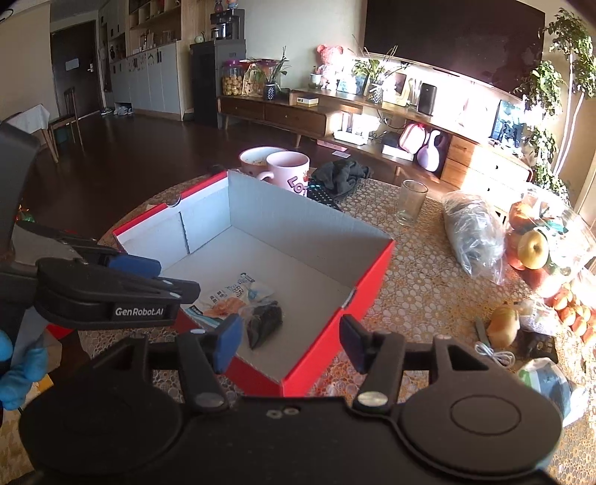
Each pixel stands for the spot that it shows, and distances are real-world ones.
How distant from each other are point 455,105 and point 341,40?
94.1 cm

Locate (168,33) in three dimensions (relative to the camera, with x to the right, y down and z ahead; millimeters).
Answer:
(-1511, -2698, 2308)

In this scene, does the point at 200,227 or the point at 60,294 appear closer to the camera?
the point at 60,294

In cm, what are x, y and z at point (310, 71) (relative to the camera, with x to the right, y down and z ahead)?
(14.2, -148.0, 187.8)

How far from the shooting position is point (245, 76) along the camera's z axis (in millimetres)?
2017

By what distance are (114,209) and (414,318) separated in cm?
178.0

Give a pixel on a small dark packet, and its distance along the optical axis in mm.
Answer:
[265, 323], 308 mm

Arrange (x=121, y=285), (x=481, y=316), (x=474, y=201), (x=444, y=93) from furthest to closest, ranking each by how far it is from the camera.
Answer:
(x=444, y=93)
(x=474, y=201)
(x=481, y=316)
(x=121, y=285)

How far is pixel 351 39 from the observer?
152.7cm

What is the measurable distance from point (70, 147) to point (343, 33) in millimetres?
3504

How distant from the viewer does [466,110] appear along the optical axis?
1.35 m

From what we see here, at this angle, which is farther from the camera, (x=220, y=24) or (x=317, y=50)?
(x=220, y=24)

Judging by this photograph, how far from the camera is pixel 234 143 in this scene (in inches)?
84.61

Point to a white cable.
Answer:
[497,354]

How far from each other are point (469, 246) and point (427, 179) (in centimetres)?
129.4

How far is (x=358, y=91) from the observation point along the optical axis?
1.72 m

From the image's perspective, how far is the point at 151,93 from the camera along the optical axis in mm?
2796

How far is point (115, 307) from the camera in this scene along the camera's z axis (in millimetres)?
109

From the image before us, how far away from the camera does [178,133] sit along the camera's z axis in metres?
2.44
